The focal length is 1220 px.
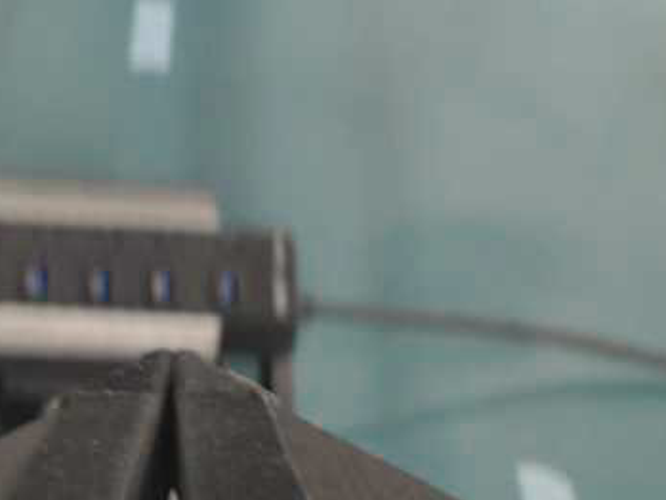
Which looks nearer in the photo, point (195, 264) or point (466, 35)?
point (195, 264)

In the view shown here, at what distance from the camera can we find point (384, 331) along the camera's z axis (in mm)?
458

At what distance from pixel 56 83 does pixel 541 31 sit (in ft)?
0.796

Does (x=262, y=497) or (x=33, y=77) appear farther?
(x=33, y=77)

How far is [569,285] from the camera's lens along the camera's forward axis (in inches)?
19.33

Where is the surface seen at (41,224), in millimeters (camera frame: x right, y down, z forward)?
(-95, -9, 391)

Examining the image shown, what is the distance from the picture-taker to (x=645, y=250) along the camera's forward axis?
513 millimetres

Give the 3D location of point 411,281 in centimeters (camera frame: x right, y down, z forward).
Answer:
(3.0, 1.2, 47.9)

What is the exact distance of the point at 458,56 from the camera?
1.955 feet

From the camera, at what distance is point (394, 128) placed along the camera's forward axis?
0.548 metres

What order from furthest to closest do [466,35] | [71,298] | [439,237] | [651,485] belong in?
[466,35] → [439,237] → [651,485] → [71,298]

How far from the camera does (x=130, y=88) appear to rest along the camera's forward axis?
542mm

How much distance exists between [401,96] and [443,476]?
0.212m

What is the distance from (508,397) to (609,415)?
0.120 feet

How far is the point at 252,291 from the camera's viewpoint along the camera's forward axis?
1.258ft

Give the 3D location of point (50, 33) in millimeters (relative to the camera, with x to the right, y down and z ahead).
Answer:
(-131, -101, 563)

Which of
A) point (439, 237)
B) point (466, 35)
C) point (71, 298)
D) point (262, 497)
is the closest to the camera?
point (262, 497)

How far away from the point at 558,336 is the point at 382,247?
0.079 m

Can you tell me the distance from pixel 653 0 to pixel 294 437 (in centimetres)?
58.9

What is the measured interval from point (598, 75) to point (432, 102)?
8.9 cm

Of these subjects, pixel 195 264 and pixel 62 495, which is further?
pixel 195 264

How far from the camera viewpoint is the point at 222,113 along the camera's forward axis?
538mm

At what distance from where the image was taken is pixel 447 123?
0.556m
